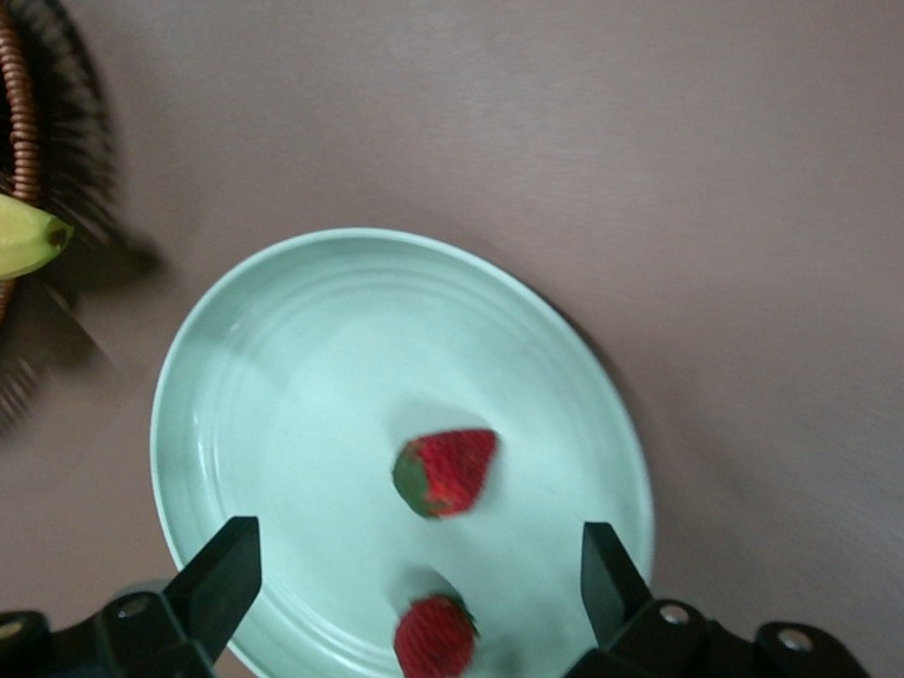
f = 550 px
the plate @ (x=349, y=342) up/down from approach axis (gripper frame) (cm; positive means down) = -6
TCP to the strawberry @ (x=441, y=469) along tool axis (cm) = 2
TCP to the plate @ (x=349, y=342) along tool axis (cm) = 6
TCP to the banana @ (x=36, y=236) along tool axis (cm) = 4
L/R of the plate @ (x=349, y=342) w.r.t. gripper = left
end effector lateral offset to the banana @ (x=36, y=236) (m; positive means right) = -0.14
